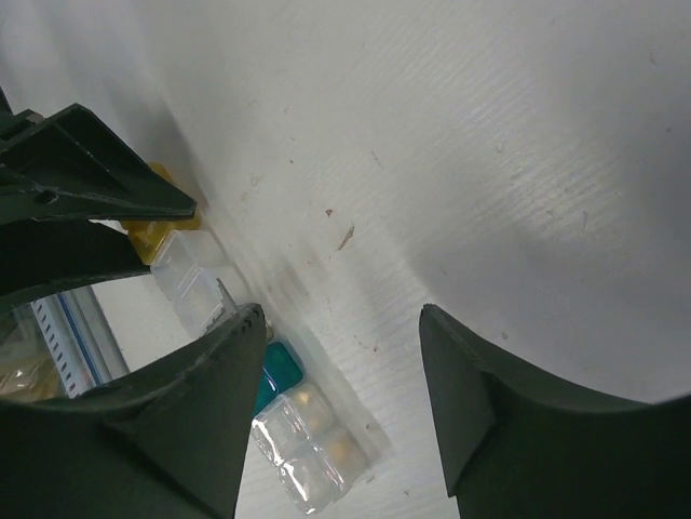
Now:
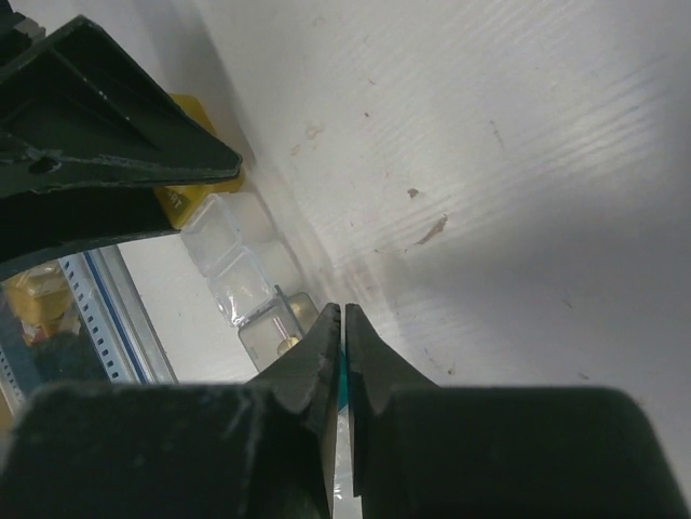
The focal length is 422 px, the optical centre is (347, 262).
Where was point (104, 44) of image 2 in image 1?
[94, 126]
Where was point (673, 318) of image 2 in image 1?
[508, 267]
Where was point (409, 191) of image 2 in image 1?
[327, 211]
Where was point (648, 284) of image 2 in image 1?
[488, 247]
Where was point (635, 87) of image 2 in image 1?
[452, 119]
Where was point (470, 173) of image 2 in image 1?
[365, 191]
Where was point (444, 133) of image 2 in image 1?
[344, 166]
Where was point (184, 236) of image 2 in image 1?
[154, 272]
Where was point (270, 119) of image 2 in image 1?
[222, 175]
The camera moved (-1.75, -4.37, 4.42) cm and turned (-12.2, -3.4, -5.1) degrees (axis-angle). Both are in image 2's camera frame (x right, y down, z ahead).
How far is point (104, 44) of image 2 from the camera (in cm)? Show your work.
Match in image 1: (94, 126)
Lens distortion: small
Corrected for the turn = (94, 126) rotated by (12.2, 3.4, 5.1) degrees = (121, 1)
Disparity in y = 1 − 44 = -43 px
Pixels from centre = 1 − 262 = -261 px
Depth = (focal length × move down − pixels from centre × move ahead) / disparity = (422 × (-4.37) − (-261) × 4.42) / (-43) = (-1844.14 − (-1153.62)) / (-43) = -690.52 / (-43) = 16.1 cm
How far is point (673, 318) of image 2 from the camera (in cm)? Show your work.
Match in image 1: (508, 267)
Lens distortion: small
Corrected for the turn = (508, 267) rotated by (12.2, 3.4, 5.1) degrees = (543, 191)
Disparity in x = 543 − 673 = -130 px
Pixels from centre = 543 − 347 = 196 px
Depth = (focal length × move right − pixels from centre × move ahead) / disparity = (422 × (-1.75) − 196 × 4.42) / (-130) = (-738.5 − 866.32) / (-130) = -1604.82 / (-130) = 12.3 cm
